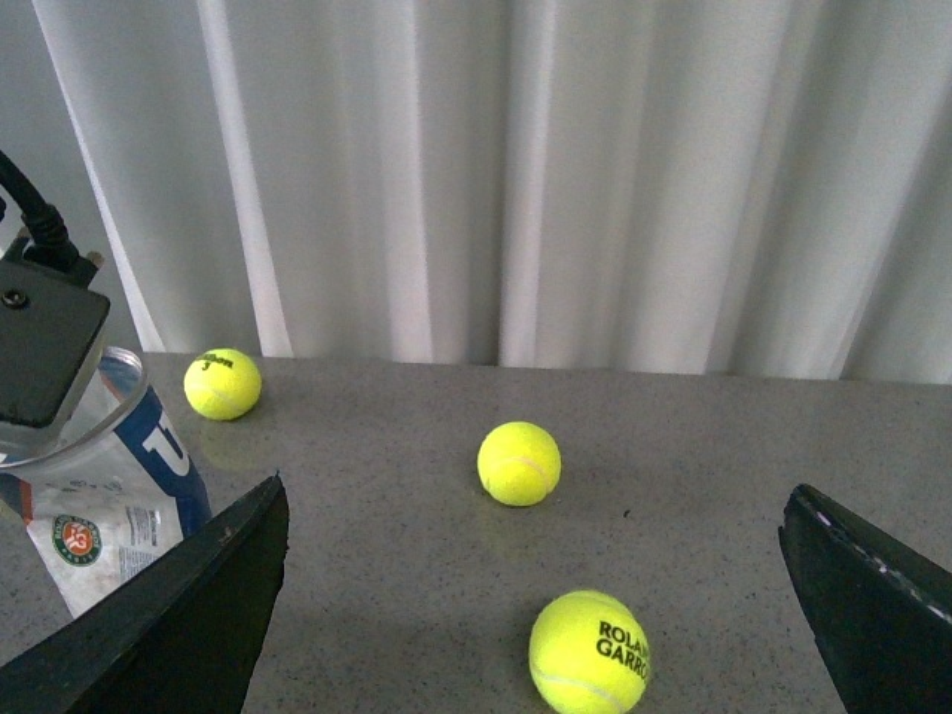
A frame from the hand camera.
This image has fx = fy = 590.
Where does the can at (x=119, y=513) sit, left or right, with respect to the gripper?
left

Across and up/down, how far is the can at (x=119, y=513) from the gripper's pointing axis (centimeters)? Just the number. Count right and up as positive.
[-17, -12]

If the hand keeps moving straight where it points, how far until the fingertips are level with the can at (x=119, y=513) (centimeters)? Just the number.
12

